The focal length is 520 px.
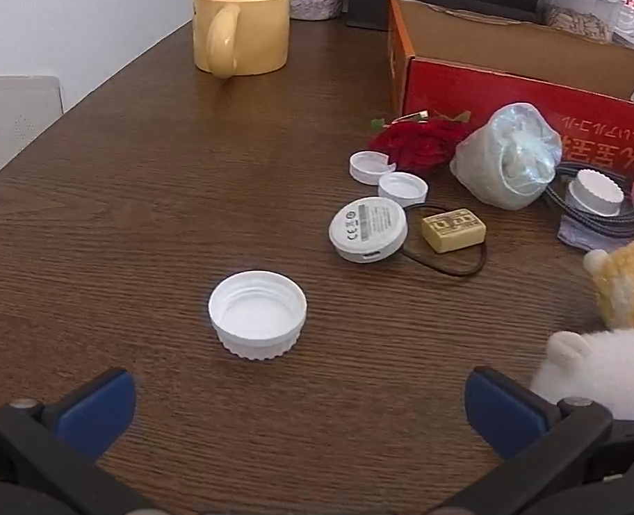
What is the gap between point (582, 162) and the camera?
1.165 feet

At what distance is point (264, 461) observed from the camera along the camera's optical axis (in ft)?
0.589

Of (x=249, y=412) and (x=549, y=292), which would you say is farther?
(x=549, y=292)

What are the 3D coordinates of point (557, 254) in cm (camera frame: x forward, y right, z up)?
(28.6, 14.3, 0.1)

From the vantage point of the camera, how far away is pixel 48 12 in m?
0.799

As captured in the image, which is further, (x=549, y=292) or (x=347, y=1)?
(x=347, y=1)

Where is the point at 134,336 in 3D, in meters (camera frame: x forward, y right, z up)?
(0.220, -0.081, -0.036)

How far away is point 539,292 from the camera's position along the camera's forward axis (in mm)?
260

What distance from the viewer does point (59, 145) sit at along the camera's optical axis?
35.2cm

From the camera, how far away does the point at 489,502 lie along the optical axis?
0.065 metres

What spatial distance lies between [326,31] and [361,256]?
1.530 feet

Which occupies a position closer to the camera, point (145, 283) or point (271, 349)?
point (271, 349)

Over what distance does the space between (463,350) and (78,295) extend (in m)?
0.185

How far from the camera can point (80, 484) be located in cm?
6.5

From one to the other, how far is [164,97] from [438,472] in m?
0.376

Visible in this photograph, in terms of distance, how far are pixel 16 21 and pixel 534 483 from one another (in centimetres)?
108.7

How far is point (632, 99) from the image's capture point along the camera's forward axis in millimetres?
525

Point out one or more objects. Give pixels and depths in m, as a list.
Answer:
- yellow mug (241, 29): 0.440 m
- white bottle cap (258, 315): 0.215 m
